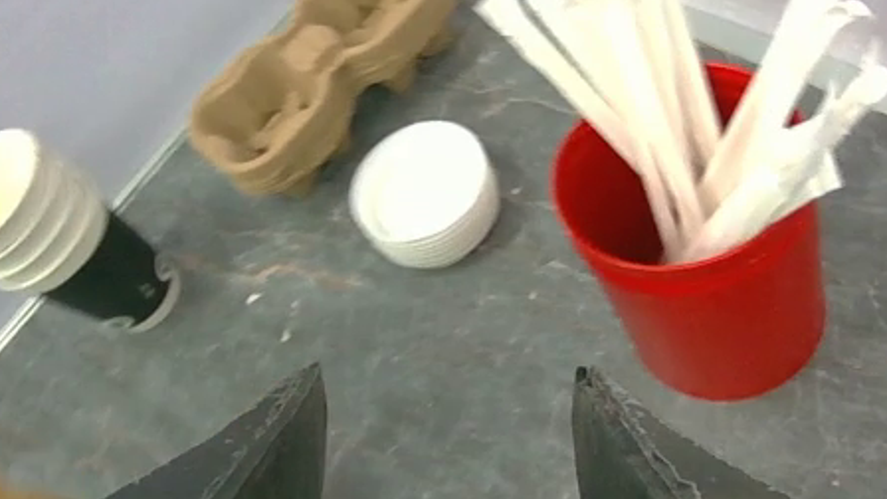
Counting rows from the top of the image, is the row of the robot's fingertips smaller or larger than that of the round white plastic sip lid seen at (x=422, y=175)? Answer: Larger.
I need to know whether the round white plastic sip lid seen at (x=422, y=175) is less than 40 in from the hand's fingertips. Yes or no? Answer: Yes.
